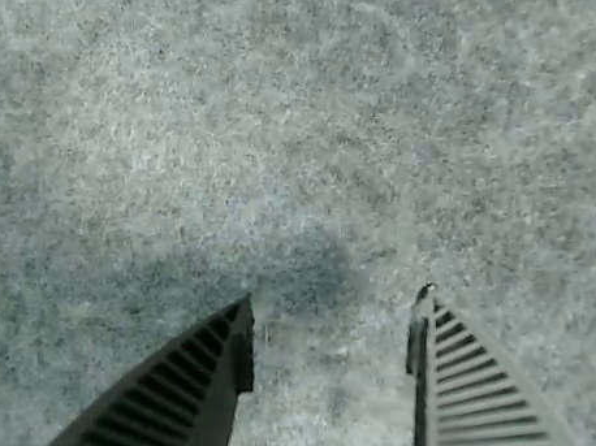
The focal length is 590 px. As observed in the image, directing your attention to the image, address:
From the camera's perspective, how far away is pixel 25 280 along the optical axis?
16.6 cm

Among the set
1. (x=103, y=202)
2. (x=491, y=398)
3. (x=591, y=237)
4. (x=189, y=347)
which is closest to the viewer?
(x=491, y=398)

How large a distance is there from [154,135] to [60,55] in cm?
3.8

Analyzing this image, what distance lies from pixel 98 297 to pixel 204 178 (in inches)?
1.75

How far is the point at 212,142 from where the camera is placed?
158 millimetres

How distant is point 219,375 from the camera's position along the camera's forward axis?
110mm

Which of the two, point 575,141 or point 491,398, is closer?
point 491,398

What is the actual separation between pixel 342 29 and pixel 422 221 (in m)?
0.05

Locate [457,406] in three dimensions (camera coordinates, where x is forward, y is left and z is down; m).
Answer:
(0.092, -0.025, 0.029)

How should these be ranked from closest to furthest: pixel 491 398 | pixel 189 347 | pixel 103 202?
pixel 491 398 → pixel 189 347 → pixel 103 202

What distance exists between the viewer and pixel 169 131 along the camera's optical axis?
16.1cm

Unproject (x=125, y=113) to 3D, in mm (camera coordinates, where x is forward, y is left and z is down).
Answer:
(163, 48, -30)

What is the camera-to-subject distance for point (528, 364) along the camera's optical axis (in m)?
0.14

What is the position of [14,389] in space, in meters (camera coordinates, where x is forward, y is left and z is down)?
(0.165, 0.080, 0.047)

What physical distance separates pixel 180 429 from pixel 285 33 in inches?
4.18

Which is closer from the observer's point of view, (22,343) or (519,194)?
(519,194)

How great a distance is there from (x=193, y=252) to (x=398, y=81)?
70 millimetres

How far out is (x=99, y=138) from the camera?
0.16m

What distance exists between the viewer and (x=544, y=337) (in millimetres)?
141

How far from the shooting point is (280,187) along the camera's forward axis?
0.15 m

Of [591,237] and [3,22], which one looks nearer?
[591,237]

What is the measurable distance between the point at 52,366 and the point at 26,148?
0.06 metres

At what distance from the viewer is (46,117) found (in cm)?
16.8
